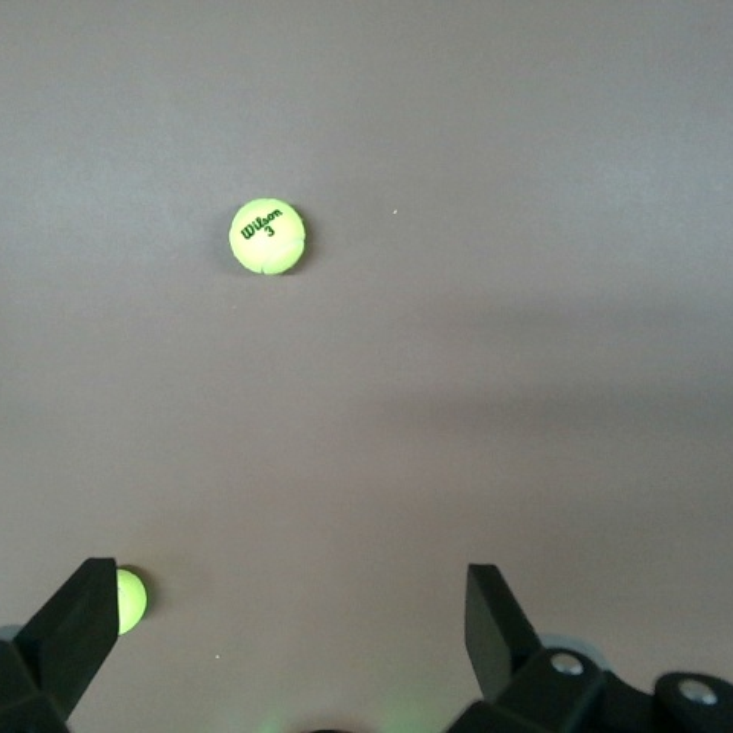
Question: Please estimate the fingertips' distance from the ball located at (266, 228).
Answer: Around 40.5 centimeters to the ball located at (266, 228).

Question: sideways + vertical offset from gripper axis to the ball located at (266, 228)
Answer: It's 4.6 centimeters to the left and 15.7 centimeters up.

